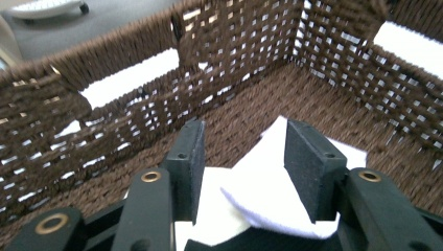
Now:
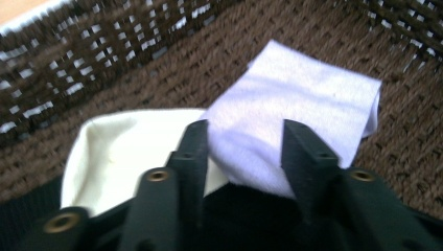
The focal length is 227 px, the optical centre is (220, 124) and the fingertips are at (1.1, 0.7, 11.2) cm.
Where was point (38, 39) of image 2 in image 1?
[113, 112]
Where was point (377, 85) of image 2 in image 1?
[364, 155]
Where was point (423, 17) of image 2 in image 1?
[395, 104]
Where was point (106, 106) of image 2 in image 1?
[146, 161]
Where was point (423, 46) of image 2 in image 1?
[399, 125]
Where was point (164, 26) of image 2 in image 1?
[196, 101]
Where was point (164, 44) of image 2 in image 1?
[195, 114]
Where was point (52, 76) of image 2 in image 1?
[113, 137]
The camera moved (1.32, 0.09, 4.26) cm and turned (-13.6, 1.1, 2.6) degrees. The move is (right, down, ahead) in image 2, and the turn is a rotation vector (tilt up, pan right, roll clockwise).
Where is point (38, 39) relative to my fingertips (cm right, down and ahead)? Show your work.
In image 1: (113, 112)
Lens distortion: small
Without the rotation = (113, 112) rotated by (13.6, -1.1, -2.6) degrees = (102, 61)
Parallax in x = 102 - 38 = 64 px
Pixels from centre = 102 - 220 = -118 px
Depth = (focal length × move right - pixels from centre × move ahead) / parallax = (227 × 1.32 - (-118) × 4.26) / 64 = (299.64 - (-502.68)) / 64 = 802.32 / 64 = 12.5 cm
Right of the camera ≈ -10.2 cm
Down from the camera ≈ -4.8 cm
Offset = (right, down, depth) - fingertips = (-10.2, -4.8, 12.5) - (1.1, 0.7, 11.2) = (-11.3, -5.5, 1.3) cm
Between the fingers? no
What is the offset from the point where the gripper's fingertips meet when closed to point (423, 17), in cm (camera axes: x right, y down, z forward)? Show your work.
In image 1: (395, 104)
Lens distortion: small
Without the rotation = (395, 104) rotated by (13.6, -1.1, -2.6) degrees = (395, 40)
Parallax in x = 395 - 423 = -28 px
Pixels from centre = 395 - 220 = 175 px
Depth = (focal length × move right - pixels from centre × move ahead) / parallax = (227 × 1.32 - 175 × 4.26) / (-28) = (299.64 - 745.5) / (-28) = -445.86 / (-28) = 15.9 cm
Right of the camera = (x - centre x) × depth / focal length = (423 - 220) × 15.9 / 227 = 14.2 cm
Down from the camera = (y - centre y) × depth / focal length = (17 - 124) × 15.9 / 227 = -7.5 cm
Offset = (right, down, depth) - fingertips = (14.2, -7.5, 15.9) - (1.1, 0.7, 11.2) = (13.1, -8.2, 4.7) cm
Between the fingers? no
